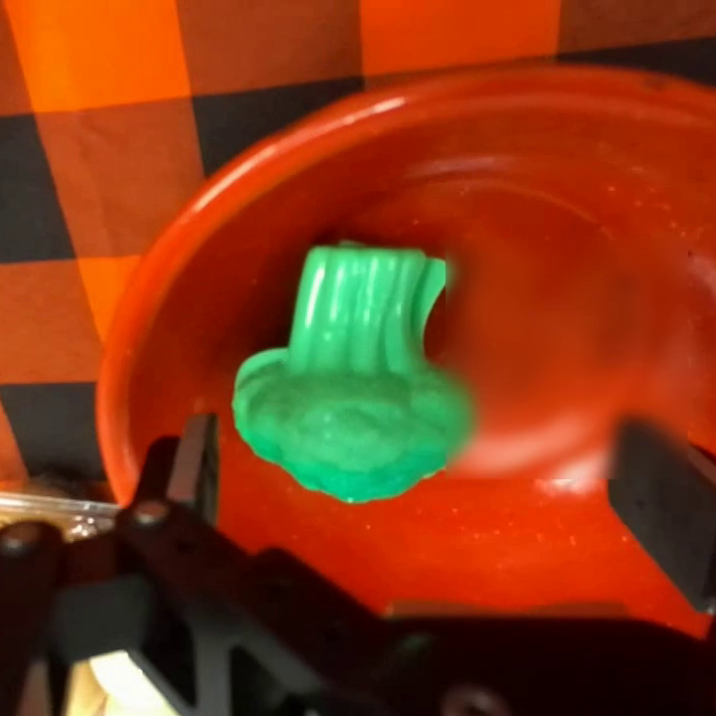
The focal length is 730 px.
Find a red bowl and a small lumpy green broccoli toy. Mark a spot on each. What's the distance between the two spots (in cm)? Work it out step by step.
Red bowl: at (673, 242), depth: about 15.8 cm
Small lumpy green broccoli toy: at (350, 414), depth: about 15.1 cm
Difference across the image: about 8.0 cm
Depth difference = 15.8 - 15.1 = 0.7 cm
Distance = sqrt(difference across the image^2 + depth difference^2) = sqrt(8.0^2 + 0.7^2) = 8.0 cm
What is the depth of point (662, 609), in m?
0.175
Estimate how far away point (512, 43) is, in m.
0.154
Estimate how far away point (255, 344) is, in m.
0.191
